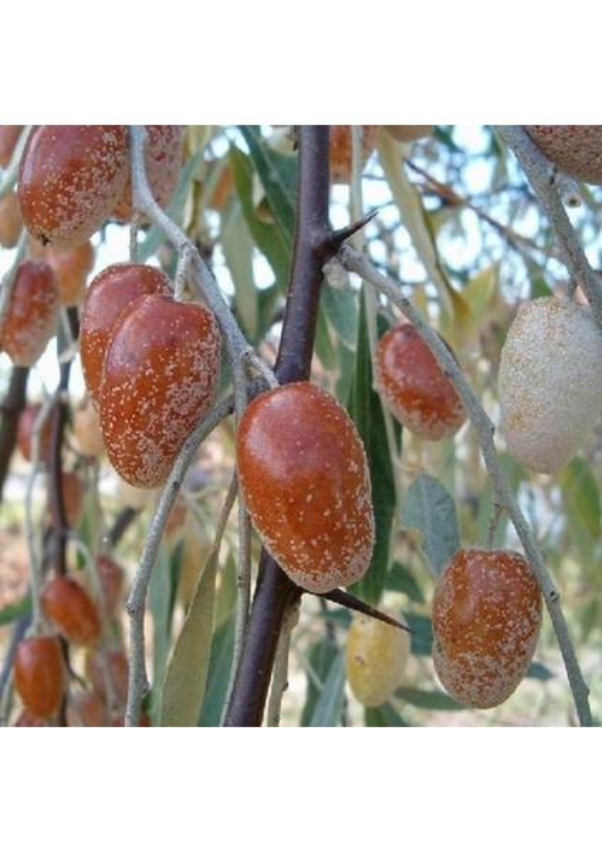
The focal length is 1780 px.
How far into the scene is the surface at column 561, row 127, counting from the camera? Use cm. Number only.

17.6

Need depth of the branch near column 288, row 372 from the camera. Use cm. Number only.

18.6

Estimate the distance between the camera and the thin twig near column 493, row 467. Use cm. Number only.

17.7

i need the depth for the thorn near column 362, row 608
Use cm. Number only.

18.1

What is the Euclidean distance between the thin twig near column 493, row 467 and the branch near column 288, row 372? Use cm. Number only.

2.4

